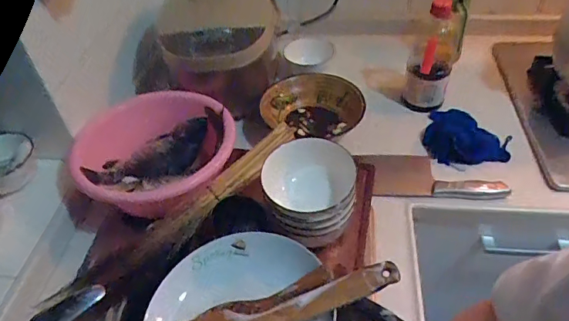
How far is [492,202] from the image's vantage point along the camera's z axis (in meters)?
0.73

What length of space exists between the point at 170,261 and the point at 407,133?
0.50 metres

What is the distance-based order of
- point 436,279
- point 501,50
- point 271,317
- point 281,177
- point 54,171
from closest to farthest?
point 271,317
point 281,177
point 54,171
point 436,279
point 501,50

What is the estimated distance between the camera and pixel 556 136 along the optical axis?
782 millimetres

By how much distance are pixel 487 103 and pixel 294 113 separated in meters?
0.44

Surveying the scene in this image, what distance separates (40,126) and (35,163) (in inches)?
2.63

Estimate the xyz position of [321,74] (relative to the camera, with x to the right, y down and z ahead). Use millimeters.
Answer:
(73, -168, 875)

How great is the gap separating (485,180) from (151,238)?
55.4 centimetres

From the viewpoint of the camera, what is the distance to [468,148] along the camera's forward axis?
31.69 inches

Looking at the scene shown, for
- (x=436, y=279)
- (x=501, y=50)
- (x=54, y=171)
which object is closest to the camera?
(x=54, y=171)

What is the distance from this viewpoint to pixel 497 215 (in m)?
0.74

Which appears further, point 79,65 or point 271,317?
point 79,65

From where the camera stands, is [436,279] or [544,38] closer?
[436,279]

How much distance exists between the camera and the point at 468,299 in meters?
0.93

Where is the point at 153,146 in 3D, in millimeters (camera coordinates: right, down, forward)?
(-229, -24, 781)

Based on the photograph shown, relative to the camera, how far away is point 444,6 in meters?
0.82

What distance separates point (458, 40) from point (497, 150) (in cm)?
26.8

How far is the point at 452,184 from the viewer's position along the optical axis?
2.426 feet

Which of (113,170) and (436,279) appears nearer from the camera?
(113,170)

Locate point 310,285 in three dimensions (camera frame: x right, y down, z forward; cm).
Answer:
(3.1, 14.9, 53.1)

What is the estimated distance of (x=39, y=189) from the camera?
737 mm

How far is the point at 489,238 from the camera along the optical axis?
0.79 metres

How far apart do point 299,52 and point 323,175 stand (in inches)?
17.31
